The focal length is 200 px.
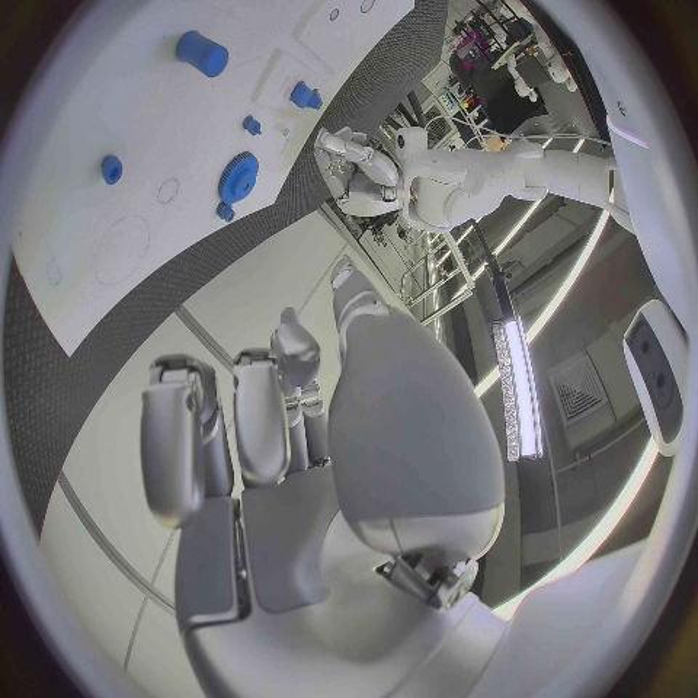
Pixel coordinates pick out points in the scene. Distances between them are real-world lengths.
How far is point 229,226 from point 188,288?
0.117 m

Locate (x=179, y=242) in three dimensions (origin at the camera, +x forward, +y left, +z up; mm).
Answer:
(187, 210, 110)

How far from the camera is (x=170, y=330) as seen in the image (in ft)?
2.585

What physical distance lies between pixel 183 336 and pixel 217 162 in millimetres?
985

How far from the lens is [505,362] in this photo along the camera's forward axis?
487 mm

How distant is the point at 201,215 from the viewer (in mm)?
195

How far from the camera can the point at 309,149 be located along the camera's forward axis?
0.309 m

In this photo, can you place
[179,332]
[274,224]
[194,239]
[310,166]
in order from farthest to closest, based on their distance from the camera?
1. [179,332]
2. [274,224]
3. [310,166]
4. [194,239]

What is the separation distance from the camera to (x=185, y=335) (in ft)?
2.765

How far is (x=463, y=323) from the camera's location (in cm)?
215.6

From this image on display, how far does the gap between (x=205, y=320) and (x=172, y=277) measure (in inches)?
33.09

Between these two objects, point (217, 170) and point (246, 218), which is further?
point (246, 218)

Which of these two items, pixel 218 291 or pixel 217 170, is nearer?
pixel 217 170

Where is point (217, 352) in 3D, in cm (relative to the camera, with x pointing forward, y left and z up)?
(94.3, 68.1, -1.8)

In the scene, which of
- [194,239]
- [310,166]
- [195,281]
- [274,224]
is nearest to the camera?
[194,239]

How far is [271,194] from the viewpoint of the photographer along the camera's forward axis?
0.326 m

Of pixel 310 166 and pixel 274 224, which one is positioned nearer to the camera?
pixel 310 166

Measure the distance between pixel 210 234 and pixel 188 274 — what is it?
0.214 feet

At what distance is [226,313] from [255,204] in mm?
819

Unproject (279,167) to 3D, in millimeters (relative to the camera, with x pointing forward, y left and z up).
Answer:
(277, 109, 253)

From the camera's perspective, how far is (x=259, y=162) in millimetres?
219

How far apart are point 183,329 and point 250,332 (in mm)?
379

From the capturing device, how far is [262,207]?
334 mm
